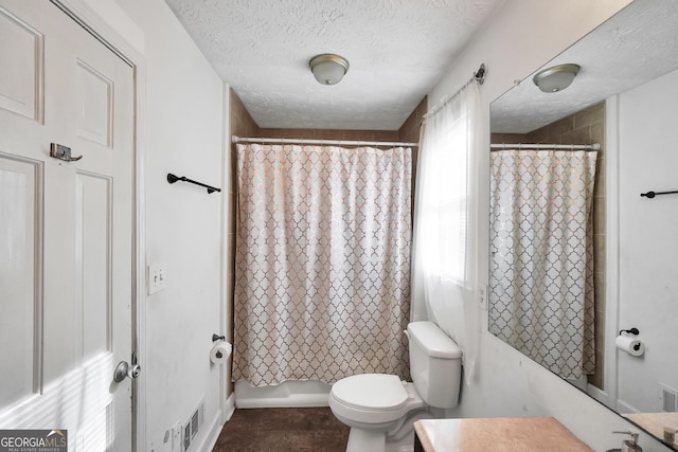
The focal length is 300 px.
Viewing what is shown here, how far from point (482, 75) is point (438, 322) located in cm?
143

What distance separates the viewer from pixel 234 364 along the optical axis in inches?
90.0

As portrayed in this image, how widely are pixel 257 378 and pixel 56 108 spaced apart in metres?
2.07

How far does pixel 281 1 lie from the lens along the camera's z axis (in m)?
1.34

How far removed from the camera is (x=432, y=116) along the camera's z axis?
6.61 ft

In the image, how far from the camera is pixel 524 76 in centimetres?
119

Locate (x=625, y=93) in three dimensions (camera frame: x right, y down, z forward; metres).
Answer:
(0.75, -0.35, 0.79)

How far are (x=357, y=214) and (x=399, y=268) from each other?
0.52 meters

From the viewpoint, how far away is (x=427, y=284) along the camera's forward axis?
2.07m

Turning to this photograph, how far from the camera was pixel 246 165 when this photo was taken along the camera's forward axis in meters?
2.28

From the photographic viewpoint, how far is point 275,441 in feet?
6.51

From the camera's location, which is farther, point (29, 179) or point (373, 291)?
point (373, 291)

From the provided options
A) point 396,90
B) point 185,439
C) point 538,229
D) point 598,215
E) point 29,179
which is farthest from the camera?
point 396,90

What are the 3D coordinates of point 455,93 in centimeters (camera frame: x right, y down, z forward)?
(65, -74, 170)

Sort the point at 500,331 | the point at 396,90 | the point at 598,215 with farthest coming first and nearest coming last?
the point at 396,90, the point at 500,331, the point at 598,215

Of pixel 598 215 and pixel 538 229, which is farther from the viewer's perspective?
pixel 538 229

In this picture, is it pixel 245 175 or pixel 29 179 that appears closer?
pixel 29 179

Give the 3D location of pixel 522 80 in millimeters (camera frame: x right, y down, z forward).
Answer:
(722, -570, 1188)

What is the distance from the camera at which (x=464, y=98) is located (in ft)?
5.24

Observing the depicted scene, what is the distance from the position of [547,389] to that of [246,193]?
2040mm

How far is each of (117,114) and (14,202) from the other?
47cm

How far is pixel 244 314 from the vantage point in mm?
2301

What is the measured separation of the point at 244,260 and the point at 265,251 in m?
0.18
